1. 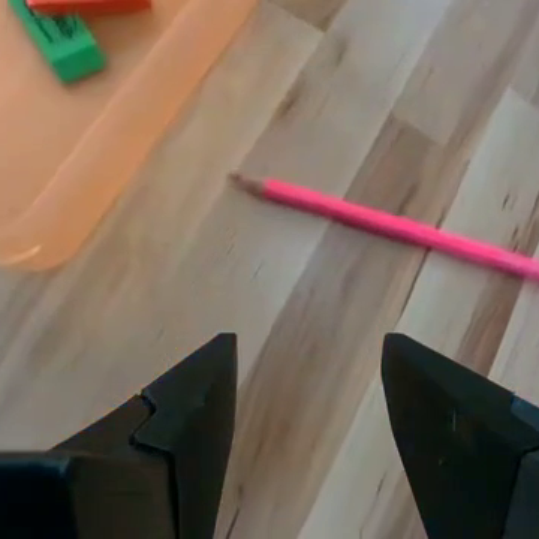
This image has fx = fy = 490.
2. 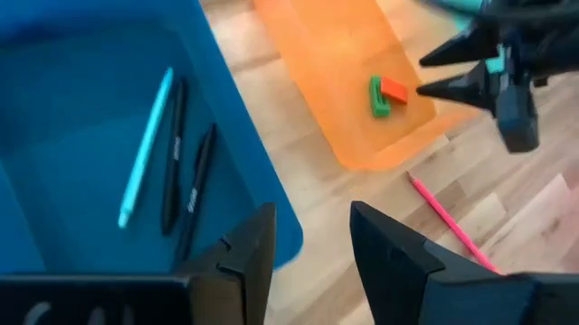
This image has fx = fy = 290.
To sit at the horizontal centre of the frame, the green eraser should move left.
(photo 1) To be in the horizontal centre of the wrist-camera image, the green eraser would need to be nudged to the right.
